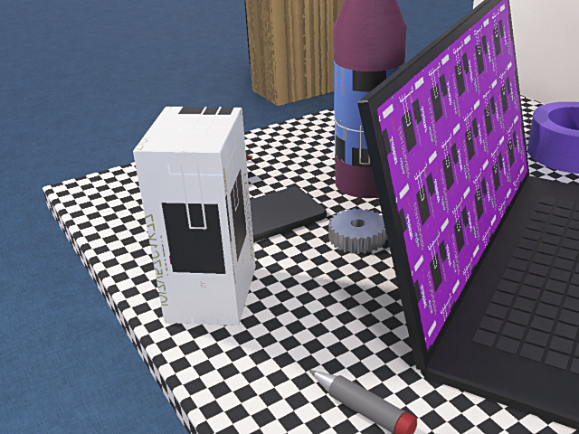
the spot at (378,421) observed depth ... 46.9 centimeters
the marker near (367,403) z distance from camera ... 47.5 centimeters
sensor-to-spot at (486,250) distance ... 63.0 centimeters
